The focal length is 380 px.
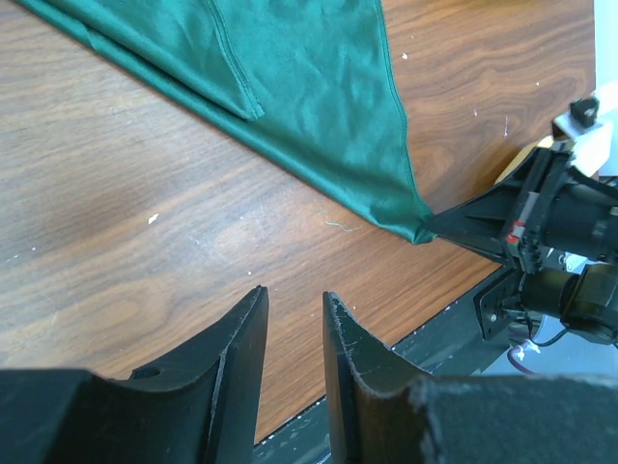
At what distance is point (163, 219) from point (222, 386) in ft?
0.747

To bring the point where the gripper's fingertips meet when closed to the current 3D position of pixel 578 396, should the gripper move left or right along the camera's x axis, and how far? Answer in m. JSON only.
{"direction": "right", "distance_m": 0.031}

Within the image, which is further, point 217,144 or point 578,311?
point 578,311

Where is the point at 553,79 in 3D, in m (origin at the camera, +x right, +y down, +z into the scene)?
(0.321, -0.209, 0.501)

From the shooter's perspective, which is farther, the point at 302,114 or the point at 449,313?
the point at 449,313

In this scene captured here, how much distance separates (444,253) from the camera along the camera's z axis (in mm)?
440

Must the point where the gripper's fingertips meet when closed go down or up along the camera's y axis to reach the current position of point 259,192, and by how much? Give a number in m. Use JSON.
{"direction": "up", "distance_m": 0.059}

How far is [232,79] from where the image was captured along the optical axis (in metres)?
0.271

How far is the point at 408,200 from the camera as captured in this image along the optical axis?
1.267 feet

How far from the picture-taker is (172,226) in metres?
0.279

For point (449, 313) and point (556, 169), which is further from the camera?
point (449, 313)

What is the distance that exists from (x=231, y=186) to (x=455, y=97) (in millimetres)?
271

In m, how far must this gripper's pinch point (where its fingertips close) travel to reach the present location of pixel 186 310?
0.176

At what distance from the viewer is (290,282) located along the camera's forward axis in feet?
1.110

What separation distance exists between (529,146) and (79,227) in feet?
1.574

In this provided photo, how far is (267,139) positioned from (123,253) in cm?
13.7

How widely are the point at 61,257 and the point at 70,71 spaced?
11.9 centimetres

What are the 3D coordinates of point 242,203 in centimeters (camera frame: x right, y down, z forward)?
(-5.8, -2.6, 30.4)

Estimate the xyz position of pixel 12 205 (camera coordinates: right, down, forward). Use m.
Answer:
(-0.186, -0.018, 0.228)

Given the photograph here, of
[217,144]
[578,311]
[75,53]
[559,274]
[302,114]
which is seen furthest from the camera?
[559,274]

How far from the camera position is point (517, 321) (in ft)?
1.720

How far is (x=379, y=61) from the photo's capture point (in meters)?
0.347

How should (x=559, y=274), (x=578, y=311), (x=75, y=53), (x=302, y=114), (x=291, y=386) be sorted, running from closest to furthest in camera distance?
(x=75, y=53), (x=302, y=114), (x=291, y=386), (x=578, y=311), (x=559, y=274)

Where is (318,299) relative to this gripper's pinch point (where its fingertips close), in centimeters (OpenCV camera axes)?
(1.1, 3.6, 20.9)

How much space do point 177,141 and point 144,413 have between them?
0.841 feet

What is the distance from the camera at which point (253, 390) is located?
0.110 meters

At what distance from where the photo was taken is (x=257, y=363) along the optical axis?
115mm
